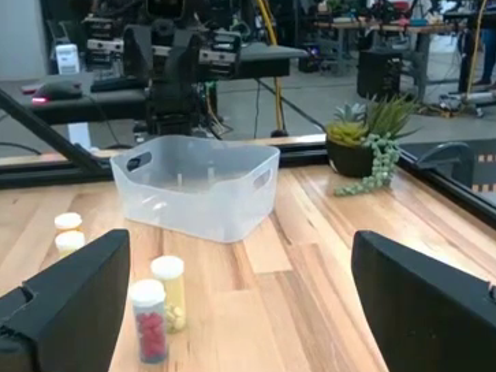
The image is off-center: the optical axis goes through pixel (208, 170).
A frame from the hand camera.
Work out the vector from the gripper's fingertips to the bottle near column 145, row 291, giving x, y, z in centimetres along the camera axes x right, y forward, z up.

[-5.5, 23.0, -7.3]

